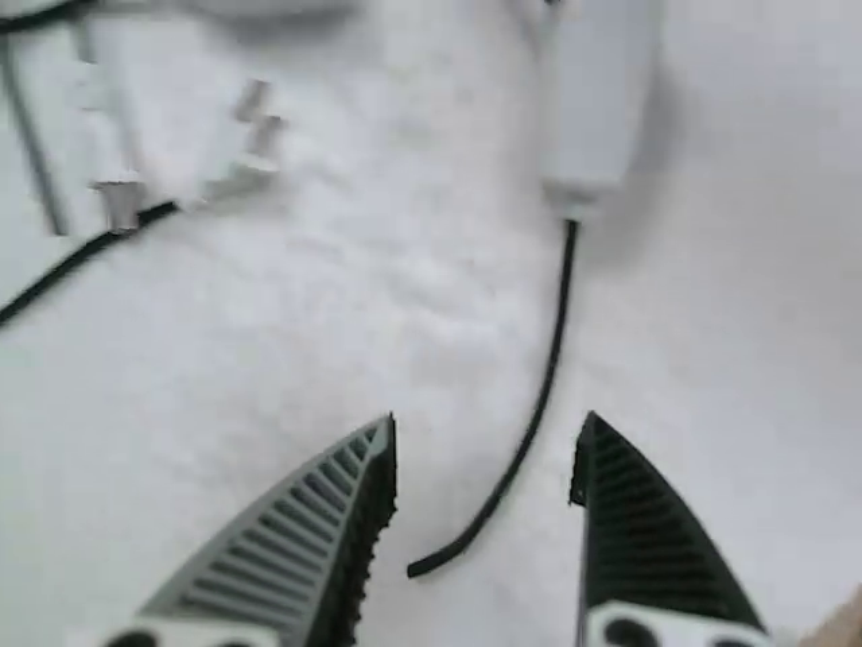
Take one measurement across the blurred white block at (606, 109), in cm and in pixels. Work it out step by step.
Real span ≈ 2.3 cm
Endpoints: (543, 109), (645, 109)
Span in the image = 645 - 543 = 102 px
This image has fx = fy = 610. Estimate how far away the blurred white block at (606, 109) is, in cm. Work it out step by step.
Depth = focal length × real span / span in the image = 610 × 2.3 / 102 = 13.8 cm
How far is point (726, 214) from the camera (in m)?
0.144
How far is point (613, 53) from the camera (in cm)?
14.1
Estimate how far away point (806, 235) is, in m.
0.141
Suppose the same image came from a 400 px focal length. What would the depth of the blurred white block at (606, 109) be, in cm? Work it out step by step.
Depth = focal length × real span / span in the image = 400 × 2.3 / 102 = 9.0 cm
